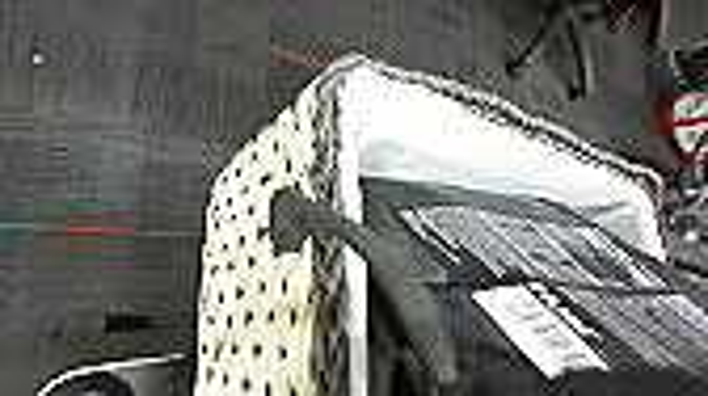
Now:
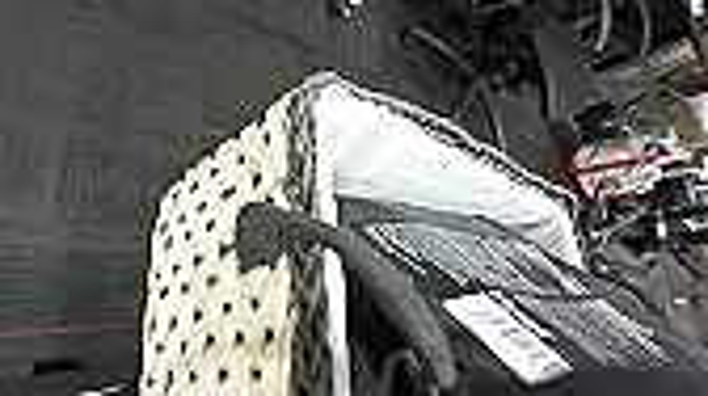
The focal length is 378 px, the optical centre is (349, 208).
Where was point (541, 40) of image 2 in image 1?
out of view
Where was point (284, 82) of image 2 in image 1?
[353, 3]
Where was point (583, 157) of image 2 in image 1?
[684, 107]
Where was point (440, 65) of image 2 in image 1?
out of view
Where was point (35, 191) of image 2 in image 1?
[113, 98]
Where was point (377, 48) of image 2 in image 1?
out of view
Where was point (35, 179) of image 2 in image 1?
[113, 85]
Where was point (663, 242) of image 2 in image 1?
out of view
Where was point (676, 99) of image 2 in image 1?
out of view
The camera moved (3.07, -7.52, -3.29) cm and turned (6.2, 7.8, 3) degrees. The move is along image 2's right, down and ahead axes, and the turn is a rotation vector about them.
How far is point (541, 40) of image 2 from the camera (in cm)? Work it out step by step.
In image 1: out of view, so can't triangulate
Estimated depth ≈ 121.2 cm
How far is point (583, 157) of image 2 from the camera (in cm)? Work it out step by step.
In image 1: (684, 107)
Lens distortion: small
Corrected for the turn = (684, 107) rotated by (-6.2, -7.8, -3) degrees = (592, 143)
Shift in y = 143 - 157 = -14 px
Pixels from centre = 143 - 208 = -65 px
Depth = (focal length × move down - pixels from centre × move ahead) / shift = (378 × (-7.52) - (-65) × (-3.29)) / (-14) = (-2842.56 - 213.85) / (-14) = -3056.41 / (-14) = 218.3 cm
